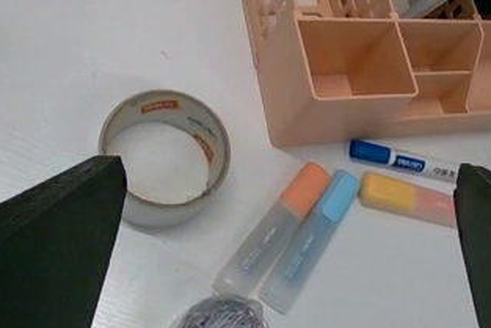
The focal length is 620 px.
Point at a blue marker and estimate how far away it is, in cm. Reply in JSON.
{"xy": [364, 151], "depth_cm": 49.2}
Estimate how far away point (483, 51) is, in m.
0.548
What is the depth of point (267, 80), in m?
0.478
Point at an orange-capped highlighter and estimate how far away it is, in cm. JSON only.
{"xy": [273, 233], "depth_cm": 43.6}
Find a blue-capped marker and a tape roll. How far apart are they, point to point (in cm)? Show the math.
Blue-capped marker: pixel (281, 289), depth ~ 42.6 cm
Tape roll: pixel (159, 107), depth ~ 42.9 cm
Difference in the image plane ~ 15.2 cm
Depth difference = 42.9 - 42.6 = 0.3 cm
Distance = sqrt(difference in the image plane**2 + depth difference**2) = sqrt(15.2**2 + 0.3**2) = 15.2 cm
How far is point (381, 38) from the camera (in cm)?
47.5
